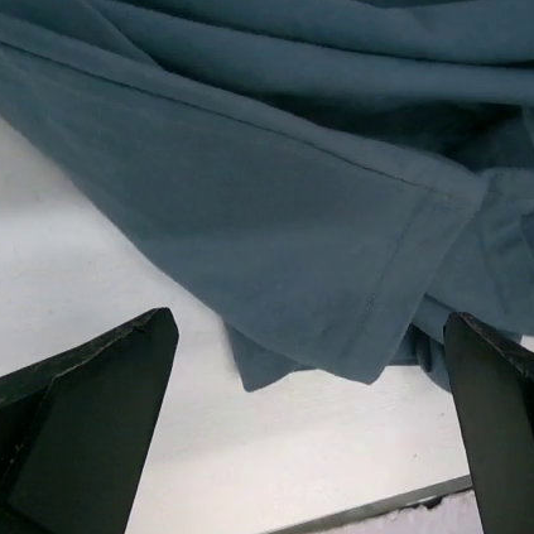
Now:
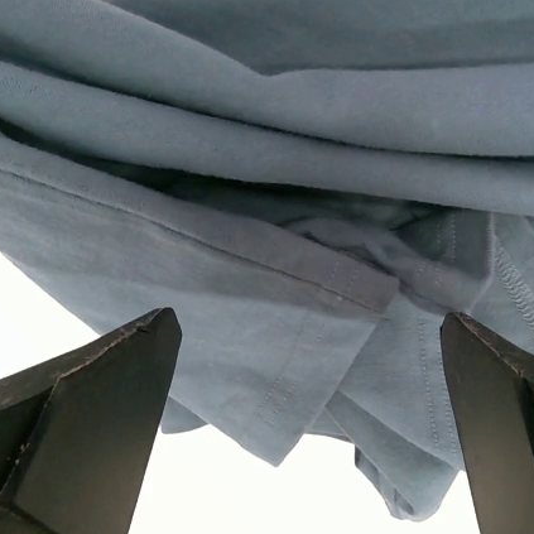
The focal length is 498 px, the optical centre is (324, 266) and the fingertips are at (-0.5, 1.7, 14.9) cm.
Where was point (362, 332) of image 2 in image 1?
[453, 231]
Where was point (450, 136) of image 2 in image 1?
[513, 47]
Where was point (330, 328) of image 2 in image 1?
[426, 231]
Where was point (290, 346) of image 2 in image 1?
[391, 254]
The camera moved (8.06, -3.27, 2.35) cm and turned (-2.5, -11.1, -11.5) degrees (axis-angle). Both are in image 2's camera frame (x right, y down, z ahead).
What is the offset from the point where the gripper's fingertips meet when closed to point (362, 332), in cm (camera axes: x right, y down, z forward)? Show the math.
Match in image 1: (453, 231)
Lens distortion: small
Without the rotation = (453, 231) rotated by (2.5, 11.1, 11.5) degrees = (570, 244)
Shift in x = 570 - 362 = 208 px
Pixels from centre = 570 - 324 = 246 px
Depth = (focal length * move right - pixels from centre * move ahead) / shift = (498 * 8.06 - 246 * 2.35) / 208 = (4013.88 - 578.1) / 208 = 3435.78 / 208 = 16.5 cm
Right of the camera = (x - centre x) * depth / focal length = (362 - 324) * 16.5 / 498 = 1.3 cm
Down from the camera = (y - centre y) * depth / focal length = (332 - 266) * 16.5 / 498 = 2.2 cm
From the fingertips = (right, down, depth) - fingertips = (1.3, 2.2, 16.5) - (-0.5, 1.7, 14.9) = (1.8, 0.5, 1.6) cm
Between the fingers? maybe
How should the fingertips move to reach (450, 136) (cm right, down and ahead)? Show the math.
Match in image 1: (513, 47)
Lens distortion: small
Without the rotation = (513, 47) rotated by (2.5, 11.1, 11.5) degrees = (688, 53)
Shift in x = 688 - 450 = 238 px
Pixels from centre = 688 - 324 = 364 px
Depth = (focal length * move right - pixels from centre * move ahead) / shift = (498 * 8.06 - 364 * 2.35) / 238 = (4013.88 - 855.4) / 238 = 3158.48 / 238 = 13.3 cm
Right of the camera = (x - centre x) * depth / focal length = (450 - 324) * 13.3 / 498 = 3.4 cm
Down from the camera = (y - centre y) * depth / focal length = (136 - 266) * 13.3 / 498 = -3.5 cm
From the fingertips = (right, down, depth) - fingertips = (3.4, -3.5, 13.3) - (-0.5, 1.7, 14.9) = (3.9, -5.2, -1.6) cm
Between the fingers? no
